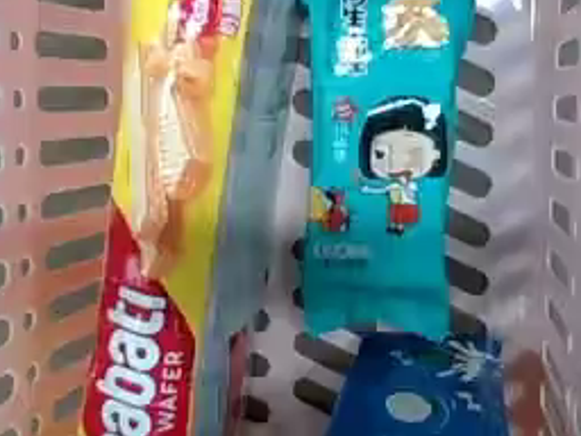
I want to know how far the surface at (291, 114) is from the surface at (468, 389).
(1) 123 mm
(2) 63 mm
(3) 242 mm
Answer: 1
Camera-to-surface at (291, 114) range?
(1) 330 mm
(2) 194 mm
(3) 560 mm
(4) 951 mm
Answer: 1
camera to the surface at (455, 78) distance pls
(1) 99 mm
(2) 59 mm
(3) 168 mm
(4) 283 mm
Answer: 4
The surface at (468, 389) vs the surface at (107, 55): is the first one farther from the camera?
(1) No
(2) Yes
Answer: 1
